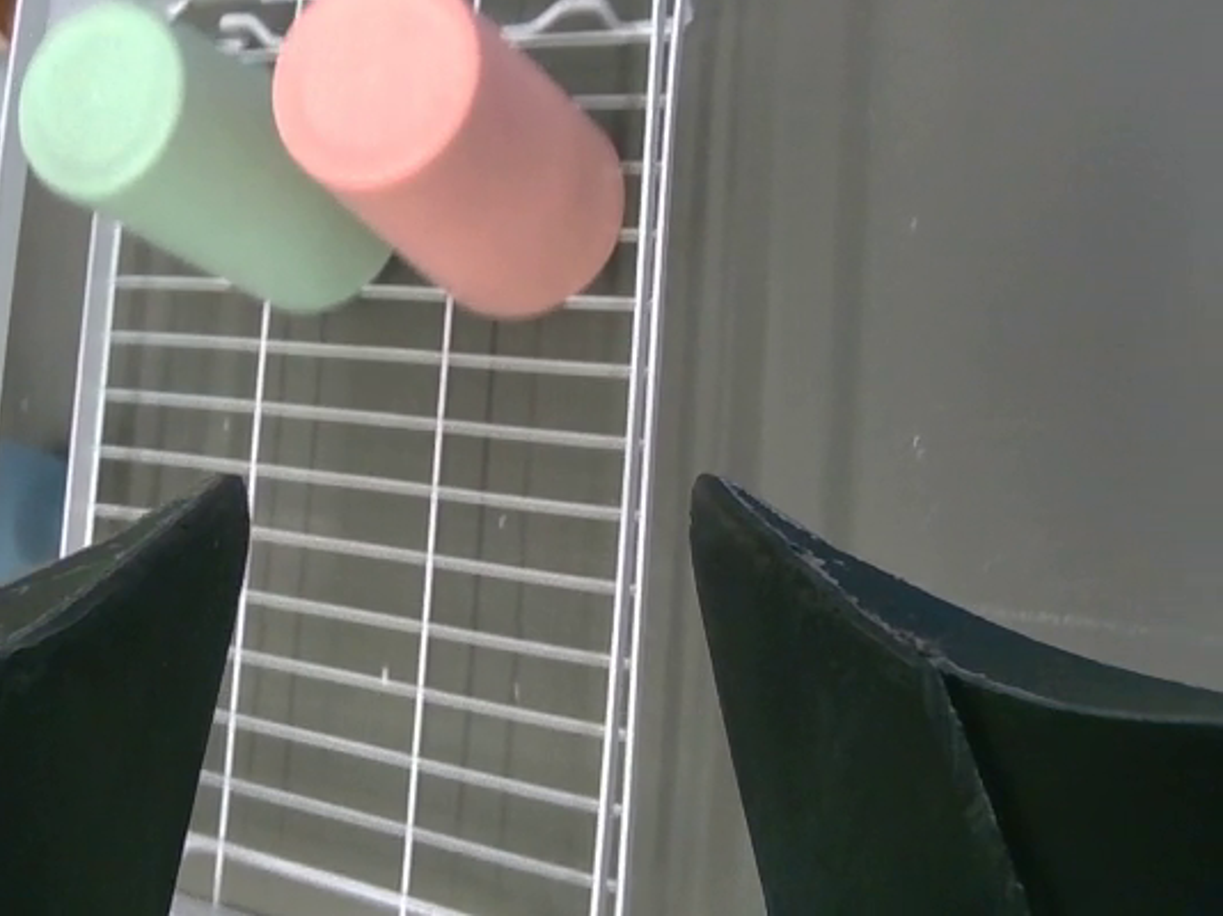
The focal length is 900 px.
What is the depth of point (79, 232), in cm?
47.9
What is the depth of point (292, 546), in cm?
42.1
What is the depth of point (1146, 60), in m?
0.325
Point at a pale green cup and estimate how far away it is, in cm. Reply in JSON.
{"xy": [147, 127], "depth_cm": 25.2}
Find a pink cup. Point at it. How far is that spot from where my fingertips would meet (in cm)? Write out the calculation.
Where the fingertips would meet: at (467, 496), depth ≈ 14.9 cm
Pink cup: at (436, 131), depth ≈ 22.4 cm
Ahead = object depth − fingertip depth = 22.4 − 14.9 = 7.5 cm
Right of the fingertips ≈ -1.0 cm
Down from the fingertips ≈ -8.1 cm
Total distance = √(ahead² + right² + down²) = √(7.5² + (-1.0)² + (-8.1)²) = 11.1 cm
